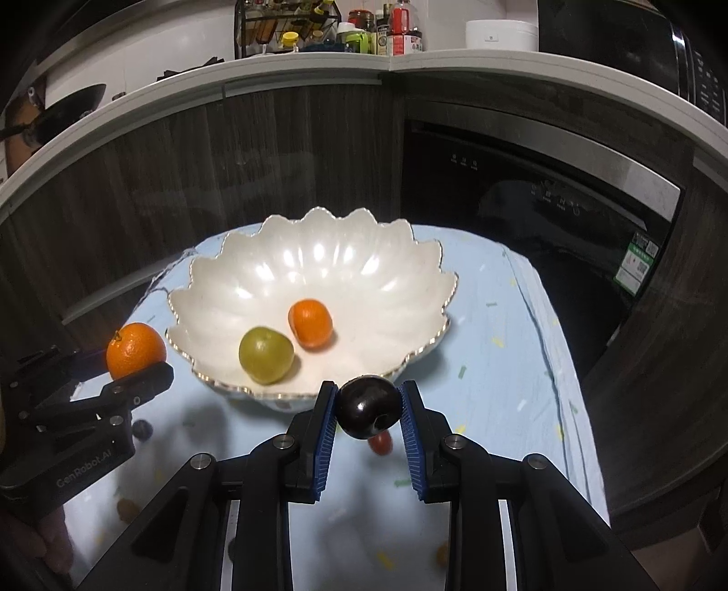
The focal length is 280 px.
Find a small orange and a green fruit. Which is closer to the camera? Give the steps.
Small orange: at (309, 318), depth ≈ 24.4 cm
Green fruit: at (266, 352), depth ≈ 21.3 cm
Depths: 21.3 < 24.4
Answer: green fruit
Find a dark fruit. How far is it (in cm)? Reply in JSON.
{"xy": [367, 407], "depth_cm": 10.1}
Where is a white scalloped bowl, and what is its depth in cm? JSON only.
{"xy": [385, 290], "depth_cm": 32.1}
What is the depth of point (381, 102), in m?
0.535
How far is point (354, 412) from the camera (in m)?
0.101
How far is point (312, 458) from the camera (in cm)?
7.0
